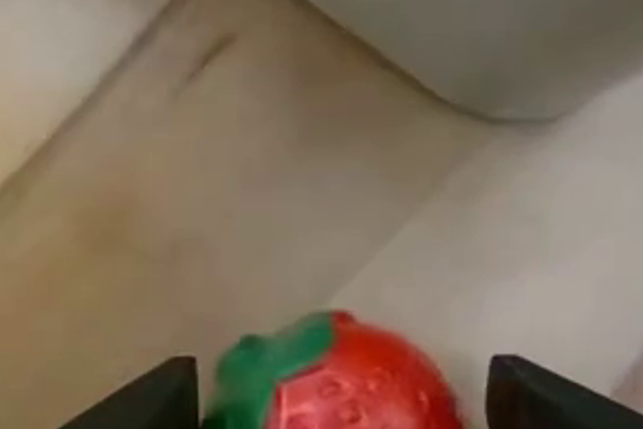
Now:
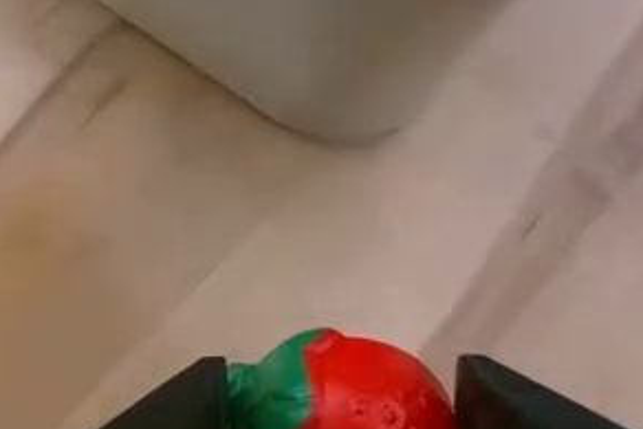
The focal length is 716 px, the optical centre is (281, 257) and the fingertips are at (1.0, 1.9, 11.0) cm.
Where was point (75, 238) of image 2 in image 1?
[167, 233]
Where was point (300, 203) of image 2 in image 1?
[457, 196]
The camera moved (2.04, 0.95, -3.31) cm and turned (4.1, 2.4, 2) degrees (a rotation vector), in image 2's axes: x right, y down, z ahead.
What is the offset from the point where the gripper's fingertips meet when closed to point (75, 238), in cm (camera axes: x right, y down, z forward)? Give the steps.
In image 1: (167, 233)
Lens distortion: small
With the camera's turn undone = (167, 233) rotated by (-4.1, -2.4, -2) degrees = (136, 289)
Shift in x = 136 − 75 = 61 px
Pixels from centre = 136 − 281 = -145 px
Depth = (focal length × move right − pixels from centre × move ahead) ÷ shift = (716 × 2.04 − (-145) × (-3.31)) ÷ 61 = (1460.64 − 479.95) ÷ 61 = 980.69 ÷ 61 = 16.1 cm
Right of the camera = (x − centre x) × depth ÷ focal length = (75 − 281) × 16.1 ÷ 716 = -4.6 cm
Down from the camera = (y − centre y) × depth ÷ focal length = (238 − 257) × 16.1 ÷ 716 = -0.4 cm
From the fingertips = (right, down, depth) − fingertips = (-4.6, -0.4, 16.1) − (1.0, 1.9, 11.0) = (-5.6, -2.3, 5.1) cm
If I closed now, would that point be between the fingertips? no
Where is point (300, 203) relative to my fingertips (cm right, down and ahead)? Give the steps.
In image 1: (457, 196)
Lens distortion: small
With the camera's turn undone = (457, 196) rotated by (-4.1, -2.4, -2) degrees = (424, 242)
Shift in x = 424 − 300 = 124 px
Pixels from centre = 424 − 281 = 143 px
Depth = (focal length × move right − pixels from centre × move ahead) ÷ shift = (716 × 2.04 − 143 × (-3.31)) ÷ 124 = (1460.64 − (-473.33)) ÷ 124 = 1933.97 ÷ 124 = 15.6 cm
Right of the camera = (x − centre x) × depth ÷ focal length = (300 − 281) × 15.6 ÷ 716 = 0.4 cm
Down from the camera = (y − centre y) × depth ÷ focal length = (203 − 257) × 15.6 ÷ 716 = -1.2 cm
From the fingertips = (right, down, depth) − fingertips = (0.4, -1.2, 15.6) − (1.0, 1.9, 11.0) = (-0.6, -3.1, 4.6) cm
If I closed now, would that point be between the fingertips? no
